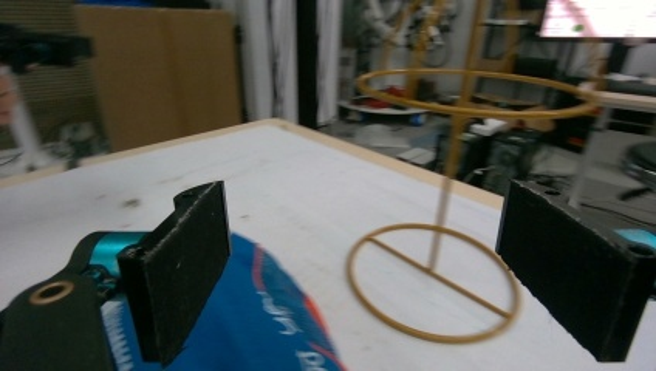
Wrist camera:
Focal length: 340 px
Which of the two, the spot at pixel (302,61) or the spot at pixel (534,277), is further from the camera? Tell me briefly.
The spot at pixel (302,61) sits farther back.

Which of the two, the spot at pixel (635,105) or the spot at pixel (633,163), is further from the camera? Tell me briefly.
The spot at pixel (635,105) sits farther back.

Which of the two, the spot at pixel (211,113) or the spot at pixel (418,34), is further from the camera? Tell me briefly.
The spot at pixel (418,34) sits farther back.

How far apart are the spot at pixel (302,61) and the spot at pixel (635,105) in real space, point to point? Tell me briefly.
Around 1.20 m.

how about the spot at pixel (260,44), is it farther than 1.1 m from the camera
Yes or no?
yes

